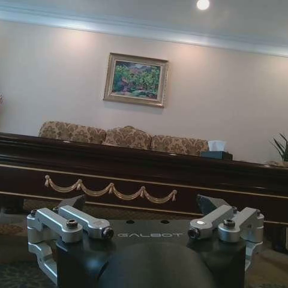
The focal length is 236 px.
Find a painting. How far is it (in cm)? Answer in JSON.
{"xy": [136, 80], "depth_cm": 309.9}
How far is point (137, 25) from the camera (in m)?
3.212
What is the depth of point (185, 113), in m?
3.071
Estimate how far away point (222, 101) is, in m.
3.114
